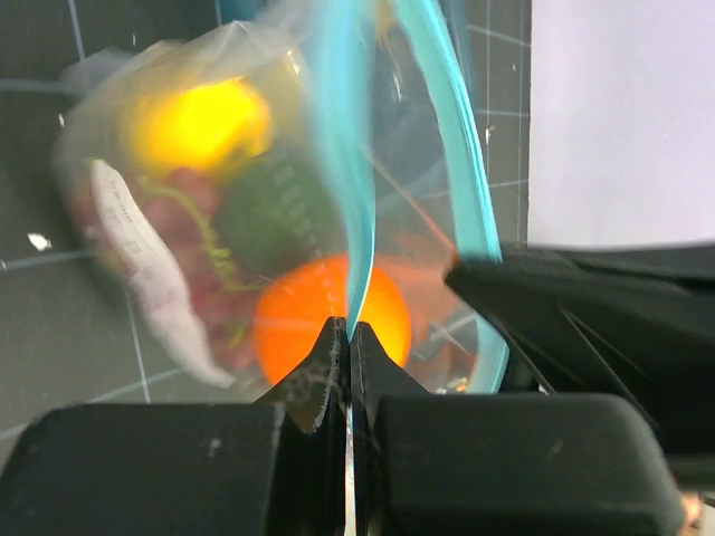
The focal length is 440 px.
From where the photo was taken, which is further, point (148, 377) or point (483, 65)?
point (483, 65)

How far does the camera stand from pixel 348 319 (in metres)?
0.134

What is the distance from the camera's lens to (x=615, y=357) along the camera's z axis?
5.55 inches

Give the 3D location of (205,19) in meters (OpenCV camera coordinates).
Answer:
(-0.120, -0.197, 0.340)

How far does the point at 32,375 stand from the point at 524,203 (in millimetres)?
725

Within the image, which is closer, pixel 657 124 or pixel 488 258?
pixel 488 258

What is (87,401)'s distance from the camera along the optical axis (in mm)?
315

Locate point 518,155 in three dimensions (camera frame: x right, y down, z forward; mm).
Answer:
(269, -192, 732)

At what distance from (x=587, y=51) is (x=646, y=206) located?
26.8cm

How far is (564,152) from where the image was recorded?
765mm

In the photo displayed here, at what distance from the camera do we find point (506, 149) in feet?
2.291

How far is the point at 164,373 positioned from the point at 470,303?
0.292 meters

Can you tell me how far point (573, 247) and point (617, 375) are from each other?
2.371 ft

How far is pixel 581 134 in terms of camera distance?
740 millimetres

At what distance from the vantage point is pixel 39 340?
290 mm

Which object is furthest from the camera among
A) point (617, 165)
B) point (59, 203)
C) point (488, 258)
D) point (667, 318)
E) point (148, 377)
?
point (617, 165)

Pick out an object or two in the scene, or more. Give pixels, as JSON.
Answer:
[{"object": "zipper", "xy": [341, 168]}]

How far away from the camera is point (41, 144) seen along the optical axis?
0.278m
